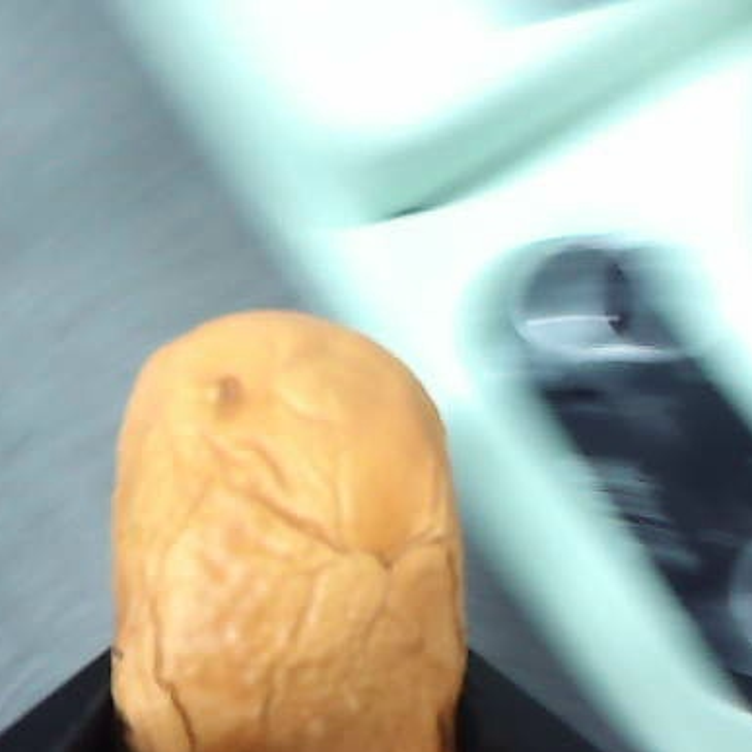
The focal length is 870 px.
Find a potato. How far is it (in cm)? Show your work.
Position in the image: (286, 622)
Endpoints: (117, 621), (463, 621)
Apparent size = 463 − 117 = 346 px
Real size ≈ 4.2 cm
Depth = focal length × real size ÷ apparent size = 870 × 4.2 ÷ 346 = 10.6 cm
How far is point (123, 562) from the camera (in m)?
0.106
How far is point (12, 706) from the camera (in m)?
0.249
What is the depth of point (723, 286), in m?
0.218
